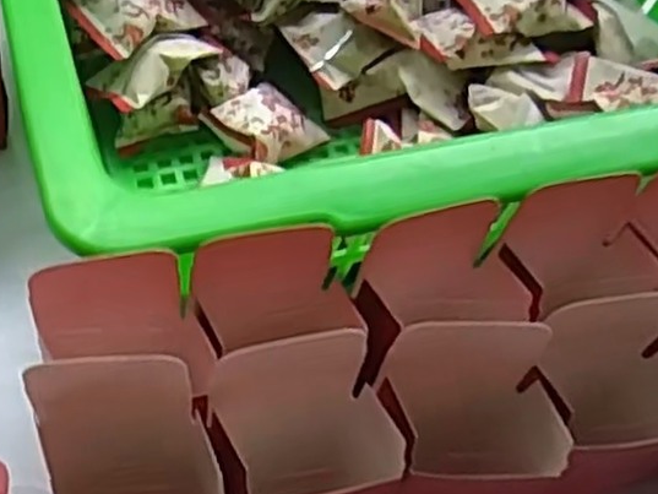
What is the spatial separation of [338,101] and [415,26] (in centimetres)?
6.0

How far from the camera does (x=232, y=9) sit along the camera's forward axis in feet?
1.617

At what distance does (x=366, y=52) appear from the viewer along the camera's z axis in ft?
1.563

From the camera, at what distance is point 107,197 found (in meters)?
0.288

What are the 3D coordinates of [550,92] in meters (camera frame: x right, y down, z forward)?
(0.113, -0.083, 0.471)

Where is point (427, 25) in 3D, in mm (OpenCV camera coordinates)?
(53, -124, 489)

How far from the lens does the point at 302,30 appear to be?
1.566 ft

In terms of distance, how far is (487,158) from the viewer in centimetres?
32.1

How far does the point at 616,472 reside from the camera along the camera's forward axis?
358 millimetres

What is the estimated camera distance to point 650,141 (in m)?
0.330

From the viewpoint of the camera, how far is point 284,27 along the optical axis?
48.1 centimetres

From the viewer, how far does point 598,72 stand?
0.469m

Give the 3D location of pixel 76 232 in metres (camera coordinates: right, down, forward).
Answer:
(-0.081, -0.005, 0.279)
